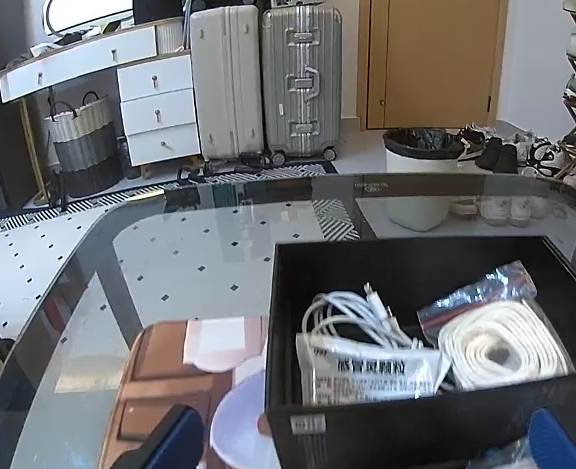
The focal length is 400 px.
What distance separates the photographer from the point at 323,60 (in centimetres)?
165.1

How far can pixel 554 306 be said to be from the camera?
204 mm

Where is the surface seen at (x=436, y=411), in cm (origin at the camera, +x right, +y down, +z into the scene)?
(5.5, 6.6, 13.3)

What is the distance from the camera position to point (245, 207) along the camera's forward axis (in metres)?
0.47

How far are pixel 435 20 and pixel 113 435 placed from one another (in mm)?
2474

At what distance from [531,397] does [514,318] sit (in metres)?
0.07

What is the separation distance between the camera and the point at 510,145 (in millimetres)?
1672

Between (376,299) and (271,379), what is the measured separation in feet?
0.31

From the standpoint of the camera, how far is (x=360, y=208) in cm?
46.9

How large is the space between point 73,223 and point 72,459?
161.7 centimetres

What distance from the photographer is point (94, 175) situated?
5.888 ft

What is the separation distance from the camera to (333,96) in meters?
1.74

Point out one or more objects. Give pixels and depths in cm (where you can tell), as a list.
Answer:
- bagged white rope (502, 345)
- white medicine sachet (370, 374): 19.3 cm
- black box (456, 427): 13.9 cm
- bin (416, 162)
- white cable (351, 315)

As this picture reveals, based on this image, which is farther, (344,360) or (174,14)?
(174,14)

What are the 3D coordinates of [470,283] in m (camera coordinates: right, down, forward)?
(0.117, 0.030, 0.240)

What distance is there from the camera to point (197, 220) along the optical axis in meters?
0.45

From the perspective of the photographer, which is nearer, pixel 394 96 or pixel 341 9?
pixel 341 9

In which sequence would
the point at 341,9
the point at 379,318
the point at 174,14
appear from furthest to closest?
the point at 341,9
the point at 174,14
the point at 379,318
